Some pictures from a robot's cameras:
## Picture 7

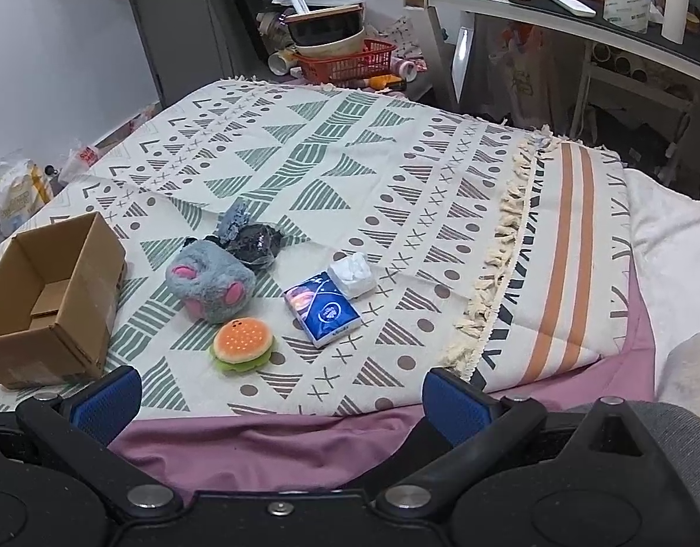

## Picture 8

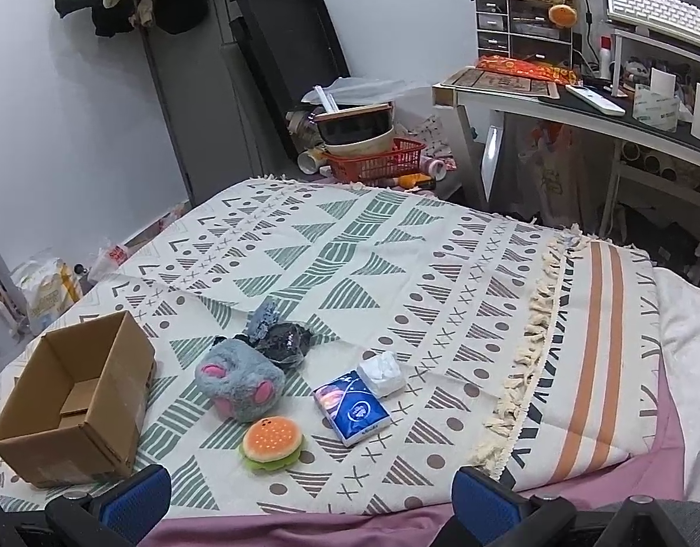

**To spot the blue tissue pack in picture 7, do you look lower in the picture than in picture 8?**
No.

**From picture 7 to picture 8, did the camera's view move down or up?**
Up.

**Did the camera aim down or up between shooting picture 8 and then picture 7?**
Down.

